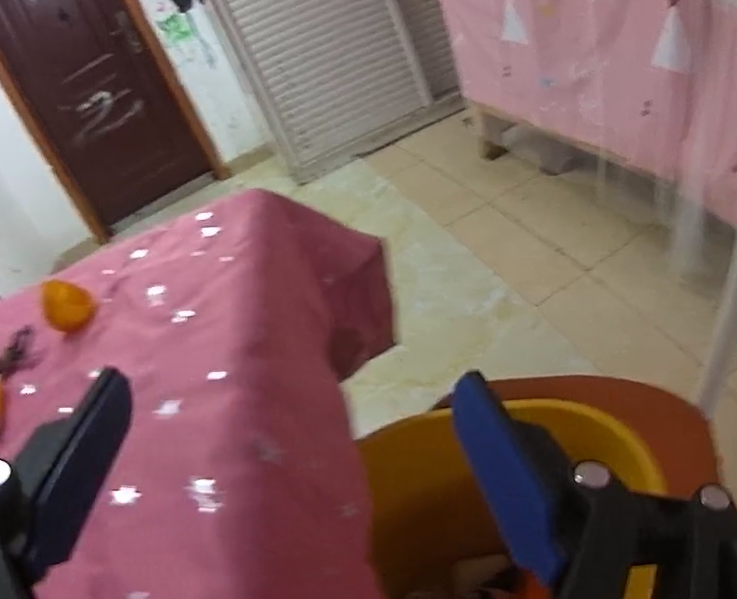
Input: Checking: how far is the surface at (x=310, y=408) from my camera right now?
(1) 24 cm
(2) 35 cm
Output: 1
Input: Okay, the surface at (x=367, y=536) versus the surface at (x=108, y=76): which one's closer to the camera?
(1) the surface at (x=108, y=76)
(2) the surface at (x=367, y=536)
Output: 2
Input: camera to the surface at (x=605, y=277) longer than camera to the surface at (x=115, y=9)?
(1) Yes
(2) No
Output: 2
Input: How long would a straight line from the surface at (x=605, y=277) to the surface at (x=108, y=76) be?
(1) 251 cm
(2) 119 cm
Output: 1
